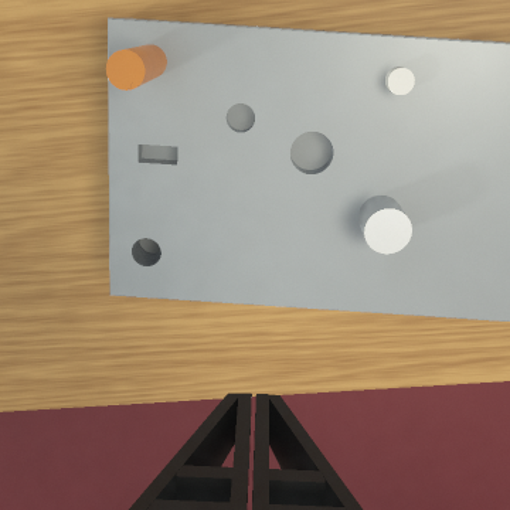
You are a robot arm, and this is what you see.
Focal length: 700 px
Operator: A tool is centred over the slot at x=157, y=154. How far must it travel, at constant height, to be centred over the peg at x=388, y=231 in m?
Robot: 0.09
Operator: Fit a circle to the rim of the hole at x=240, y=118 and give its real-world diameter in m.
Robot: 0.01
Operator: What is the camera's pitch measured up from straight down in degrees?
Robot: 19
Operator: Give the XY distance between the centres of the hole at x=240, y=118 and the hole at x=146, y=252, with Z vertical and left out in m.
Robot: 0.07
